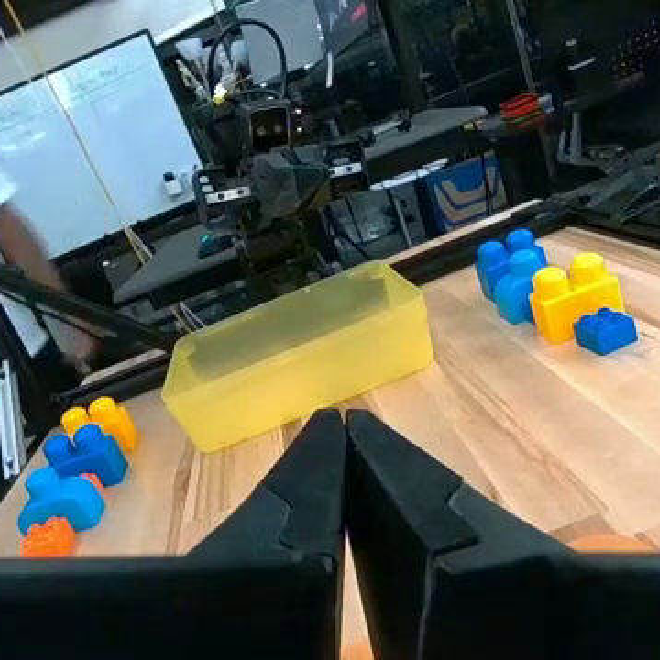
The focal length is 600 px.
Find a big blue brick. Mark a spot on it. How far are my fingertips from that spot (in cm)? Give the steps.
Where the fingertips would meet: pixel (349, 434), depth ≈ 10.9 cm
Big blue brick: pixel (66, 497), depth ≈ 49.6 cm
Forward = object depth - fingertip depth = 49.6 - 10.9 = 38.7 cm
Right of the fingertips ≈ -19.9 cm
Down from the fingertips ≈ 12.0 cm
Total distance = sqrt(forward^2 + right^2 + down^2) = sqrt(38.7^2 + (-19.9)^2 + 12.0^2) = 45.1 cm
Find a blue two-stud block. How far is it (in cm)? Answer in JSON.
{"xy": [604, 330], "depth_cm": 45.2}
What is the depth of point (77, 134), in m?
2.720
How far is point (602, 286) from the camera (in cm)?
47.8
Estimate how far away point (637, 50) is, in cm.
223.1
